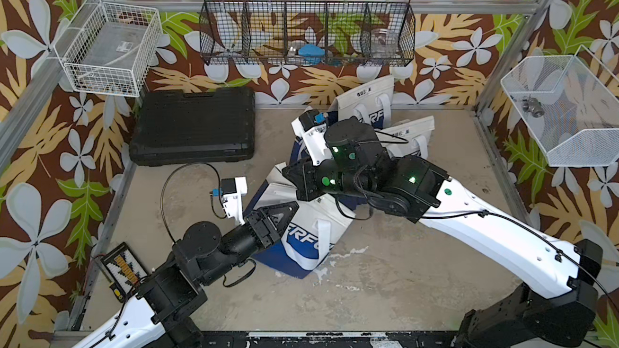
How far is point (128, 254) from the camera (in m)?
0.885
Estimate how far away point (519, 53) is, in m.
1.057
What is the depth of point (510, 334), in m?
0.554
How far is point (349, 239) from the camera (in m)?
0.902
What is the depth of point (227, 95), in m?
1.171
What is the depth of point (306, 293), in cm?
84.1
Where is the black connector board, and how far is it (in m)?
(124, 270), 0.853 m
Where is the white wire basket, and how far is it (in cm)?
(114, 57), 84.8 cm
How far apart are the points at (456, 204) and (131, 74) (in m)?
0.702
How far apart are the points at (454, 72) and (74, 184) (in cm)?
116.9
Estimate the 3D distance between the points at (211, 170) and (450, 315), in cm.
67.2
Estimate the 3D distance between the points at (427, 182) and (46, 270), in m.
0.804
